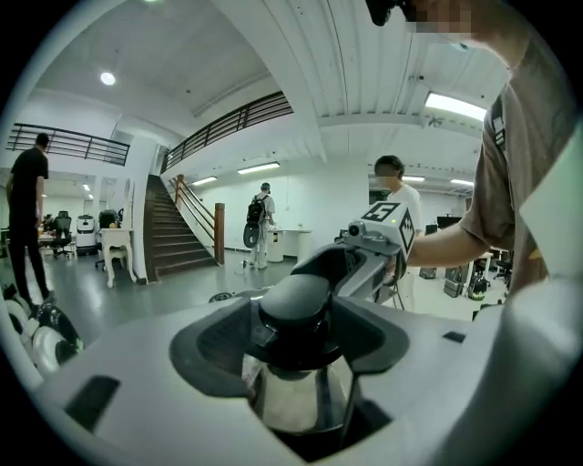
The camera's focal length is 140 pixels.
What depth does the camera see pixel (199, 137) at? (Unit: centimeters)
318.4 centimeters
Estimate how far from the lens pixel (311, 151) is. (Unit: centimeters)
295.8 centimeters
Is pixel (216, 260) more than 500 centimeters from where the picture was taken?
no
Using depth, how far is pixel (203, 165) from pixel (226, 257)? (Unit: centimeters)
259.0 centimeters
